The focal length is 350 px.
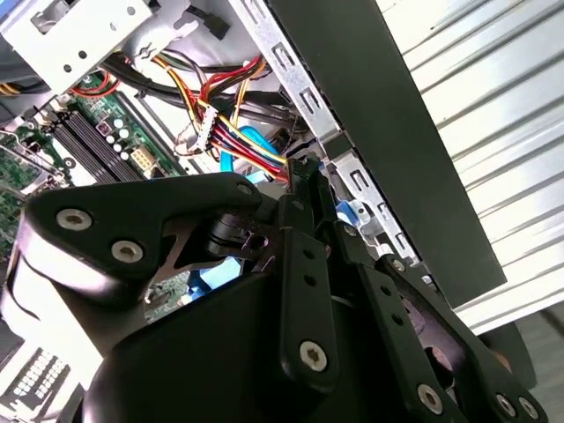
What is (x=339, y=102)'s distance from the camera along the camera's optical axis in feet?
0.509

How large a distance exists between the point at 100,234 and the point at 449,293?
19.8cm

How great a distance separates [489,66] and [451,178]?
0.210 m

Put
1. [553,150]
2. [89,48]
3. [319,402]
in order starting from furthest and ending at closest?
[553,150] > [89,48] > [319,402]

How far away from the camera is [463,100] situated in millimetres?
329

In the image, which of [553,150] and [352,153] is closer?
[352,153]

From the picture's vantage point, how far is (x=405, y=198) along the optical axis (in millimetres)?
178

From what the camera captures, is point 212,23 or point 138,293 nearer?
point 138,293

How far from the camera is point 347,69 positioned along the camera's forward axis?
0.487 feet

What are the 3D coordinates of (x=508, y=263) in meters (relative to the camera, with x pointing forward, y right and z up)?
(0.414, 0.273, -0.065)

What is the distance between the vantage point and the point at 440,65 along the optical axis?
1.031 ft

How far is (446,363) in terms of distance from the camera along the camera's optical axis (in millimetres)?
97

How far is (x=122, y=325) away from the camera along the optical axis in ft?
0.226

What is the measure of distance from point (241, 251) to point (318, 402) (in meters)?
0.058

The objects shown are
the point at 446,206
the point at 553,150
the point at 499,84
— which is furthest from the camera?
the point at 553,150

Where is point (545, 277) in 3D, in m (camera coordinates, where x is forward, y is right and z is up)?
(0.423, 0.325, -0.083)

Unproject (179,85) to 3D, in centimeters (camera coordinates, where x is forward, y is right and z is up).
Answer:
(25.3, -7.4, 9.1)

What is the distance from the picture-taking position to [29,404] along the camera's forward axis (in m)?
0.344

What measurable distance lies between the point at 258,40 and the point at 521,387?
5.90 inches

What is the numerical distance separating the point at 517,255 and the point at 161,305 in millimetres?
430

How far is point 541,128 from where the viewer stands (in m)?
0.341
